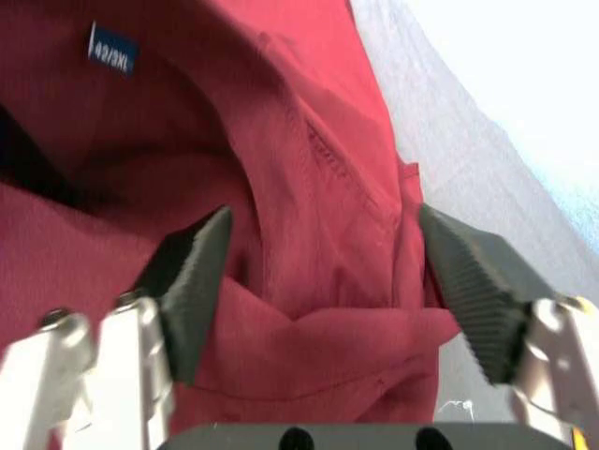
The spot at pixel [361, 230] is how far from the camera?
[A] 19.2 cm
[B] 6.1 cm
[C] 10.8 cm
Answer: [A]
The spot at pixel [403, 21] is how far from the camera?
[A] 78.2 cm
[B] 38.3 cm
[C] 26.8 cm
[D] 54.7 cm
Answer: [B]
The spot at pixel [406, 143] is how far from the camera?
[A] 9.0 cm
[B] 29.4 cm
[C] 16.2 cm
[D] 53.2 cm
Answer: [B]
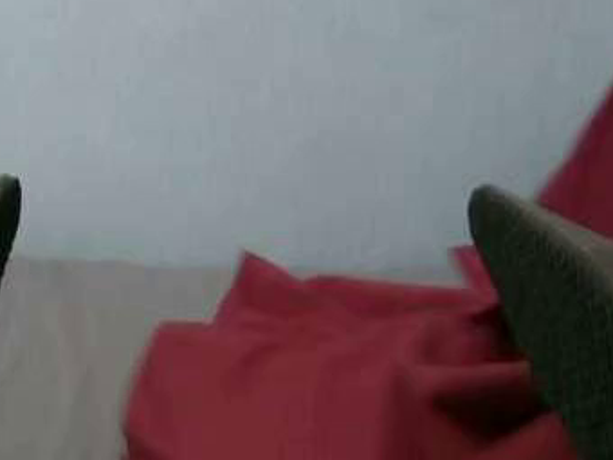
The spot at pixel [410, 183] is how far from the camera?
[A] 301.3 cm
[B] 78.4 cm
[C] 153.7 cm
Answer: [B]
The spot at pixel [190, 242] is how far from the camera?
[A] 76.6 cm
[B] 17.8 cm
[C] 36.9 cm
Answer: [A]
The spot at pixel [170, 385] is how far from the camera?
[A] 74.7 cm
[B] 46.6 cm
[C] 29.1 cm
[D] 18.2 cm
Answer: [B]
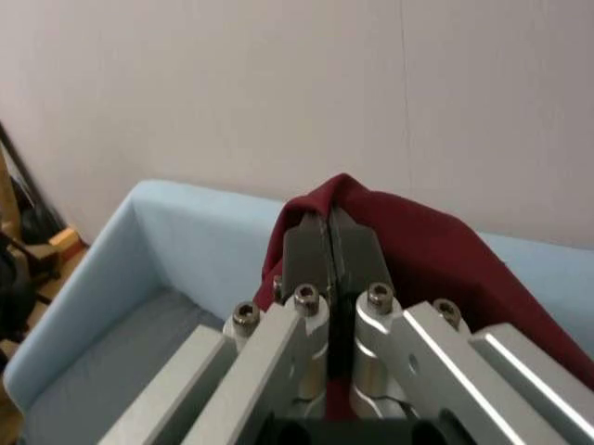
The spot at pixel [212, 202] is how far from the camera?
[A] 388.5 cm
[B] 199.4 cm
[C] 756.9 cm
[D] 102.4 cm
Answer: [D]
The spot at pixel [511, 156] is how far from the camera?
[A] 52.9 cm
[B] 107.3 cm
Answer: [A]
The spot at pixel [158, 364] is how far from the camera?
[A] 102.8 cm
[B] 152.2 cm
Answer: [A]
